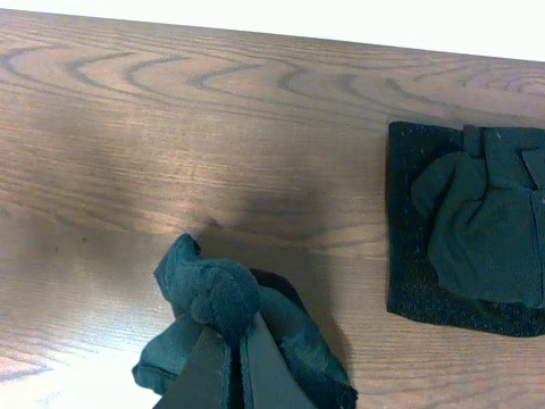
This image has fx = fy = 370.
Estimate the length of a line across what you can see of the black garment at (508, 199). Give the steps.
True size ≈ 21.9 cm
Endpoints: (504, 302), (511, 128)
Size in pixels = √((511 - 504)² + (302 - 128)²) = 174 px
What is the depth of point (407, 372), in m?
0.454
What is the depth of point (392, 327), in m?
0.469
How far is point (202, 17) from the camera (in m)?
0.583
